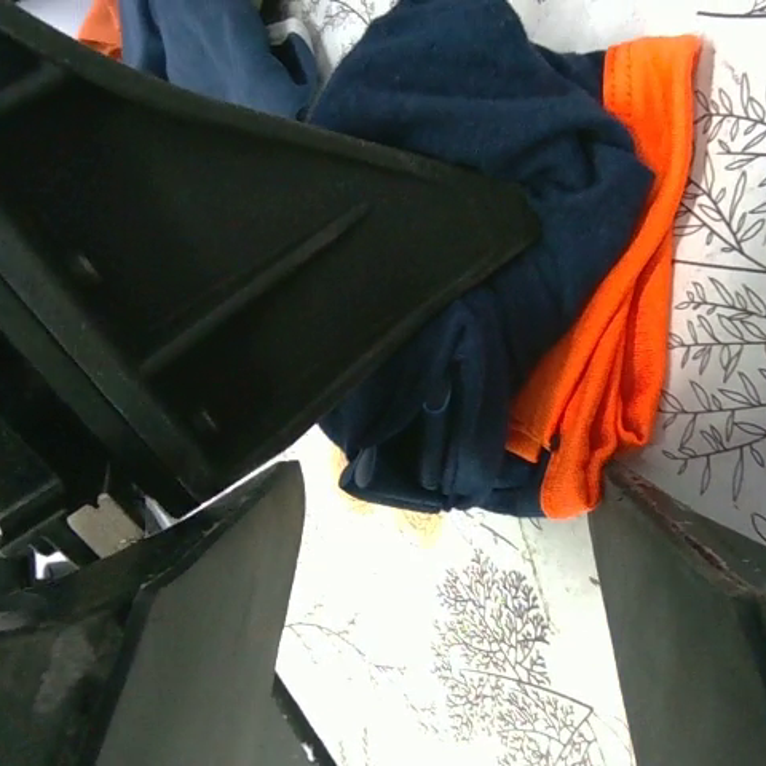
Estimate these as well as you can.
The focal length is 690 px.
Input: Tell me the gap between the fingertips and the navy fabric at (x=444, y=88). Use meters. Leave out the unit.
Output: 0.077
